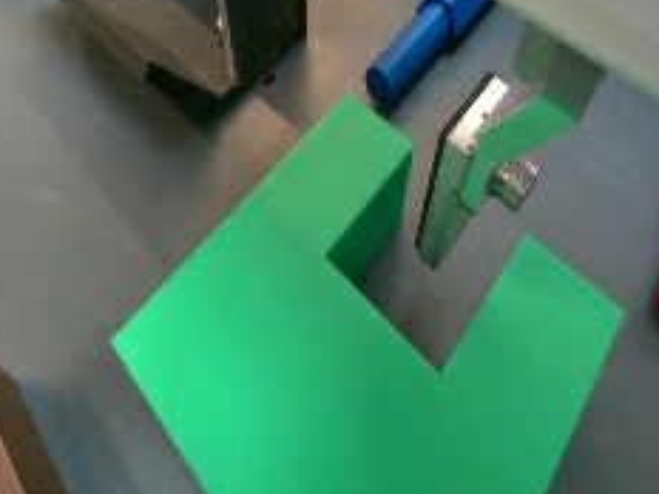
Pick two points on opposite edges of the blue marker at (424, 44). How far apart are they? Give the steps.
True size ≈ 1.7 cm
Opposite edges: (407, 29), (437, 55)
Apparent size = √((437 - 407)² + (55 - 29)²) = 40 px
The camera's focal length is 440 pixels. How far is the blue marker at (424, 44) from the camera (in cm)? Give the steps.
Depth = focal length × true size / apparent size = 440 × 1.7 / 40 = 18.7 cm
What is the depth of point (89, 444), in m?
0.138
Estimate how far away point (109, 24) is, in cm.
17.1
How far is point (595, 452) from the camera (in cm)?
13.2
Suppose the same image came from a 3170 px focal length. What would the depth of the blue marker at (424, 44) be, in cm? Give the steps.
Depth = focal length × true size / apparent size = 3170 × 1.7 / 40 = 134.7 cm
